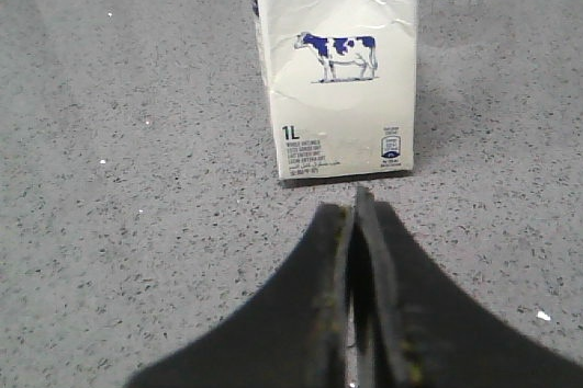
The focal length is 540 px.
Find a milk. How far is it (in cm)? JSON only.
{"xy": [332, 30], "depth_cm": 25.0}
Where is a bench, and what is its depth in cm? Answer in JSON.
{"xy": [570, 115], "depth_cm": 35.0}
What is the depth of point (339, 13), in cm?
24.7
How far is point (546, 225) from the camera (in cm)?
27.3
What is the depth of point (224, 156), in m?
0.324
